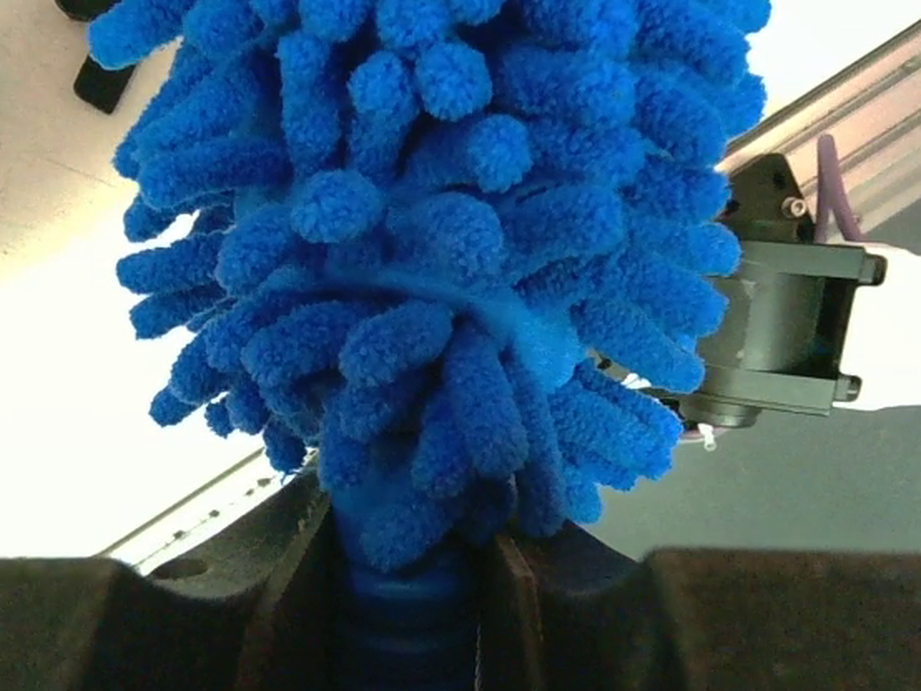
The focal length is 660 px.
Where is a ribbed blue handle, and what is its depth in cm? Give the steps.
Location: (406, 625)
Endpoints: (334, 656), (474, 656)
Span in pixels = 474 - 334 = 140 px
Actual span ≈ 2.2 cm
Depth = focal length × actual span / span in pixels = 660 × 2.2 / 140 = 10.4 cm
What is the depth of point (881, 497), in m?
0.452
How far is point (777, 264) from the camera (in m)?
0.250
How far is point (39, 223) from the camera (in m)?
0.346
